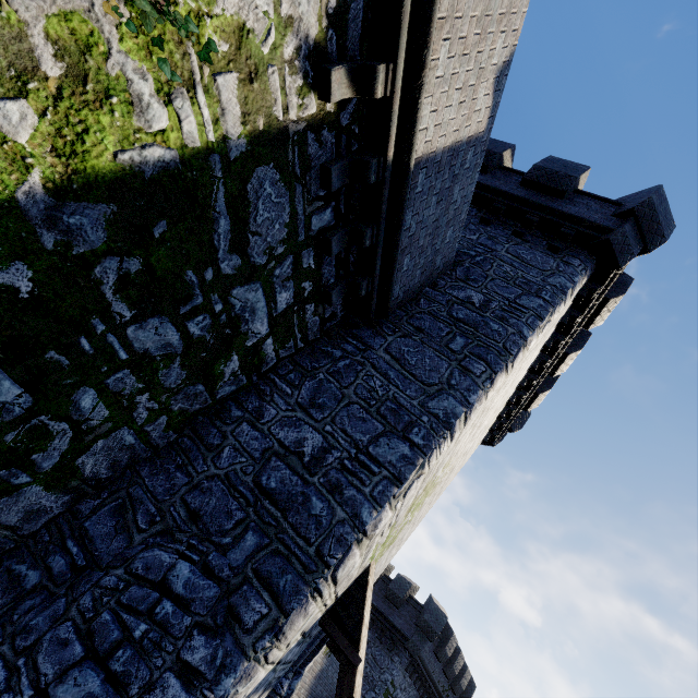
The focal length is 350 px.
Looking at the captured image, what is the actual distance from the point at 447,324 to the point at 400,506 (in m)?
3.66

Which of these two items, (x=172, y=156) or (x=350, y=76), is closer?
(x=172, y=156)

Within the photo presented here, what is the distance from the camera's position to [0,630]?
367 centimetres

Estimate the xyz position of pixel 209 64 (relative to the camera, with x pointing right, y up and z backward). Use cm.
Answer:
(-122, 249, -306)

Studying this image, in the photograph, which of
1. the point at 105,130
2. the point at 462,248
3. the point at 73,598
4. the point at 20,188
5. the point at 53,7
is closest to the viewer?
the point at 53,7

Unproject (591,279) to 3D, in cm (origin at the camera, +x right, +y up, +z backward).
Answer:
(672, 192, -967)

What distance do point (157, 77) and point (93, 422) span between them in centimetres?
362

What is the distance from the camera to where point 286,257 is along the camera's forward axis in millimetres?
4969

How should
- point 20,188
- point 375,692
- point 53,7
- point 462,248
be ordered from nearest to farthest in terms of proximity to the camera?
point 53,7 < point 20,188 < point 462,248 < point 375,692

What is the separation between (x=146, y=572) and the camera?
396cm

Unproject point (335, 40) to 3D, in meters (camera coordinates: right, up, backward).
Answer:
(-0.15, 3.34, -3.79)

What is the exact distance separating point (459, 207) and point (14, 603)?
883 centimetres

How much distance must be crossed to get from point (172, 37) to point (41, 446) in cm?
416

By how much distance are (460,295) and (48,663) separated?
8.18 meters

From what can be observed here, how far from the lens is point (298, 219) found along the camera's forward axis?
187 inches

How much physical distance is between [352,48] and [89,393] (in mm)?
4890

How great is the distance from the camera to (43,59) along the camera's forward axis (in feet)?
7.70

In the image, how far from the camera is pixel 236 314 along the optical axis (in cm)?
484

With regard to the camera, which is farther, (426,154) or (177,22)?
(426,154)

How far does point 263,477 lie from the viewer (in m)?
4.91

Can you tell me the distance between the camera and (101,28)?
2469 mm

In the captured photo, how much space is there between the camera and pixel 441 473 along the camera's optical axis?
26.0ft

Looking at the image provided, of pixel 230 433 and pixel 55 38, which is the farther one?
pixel 230 433
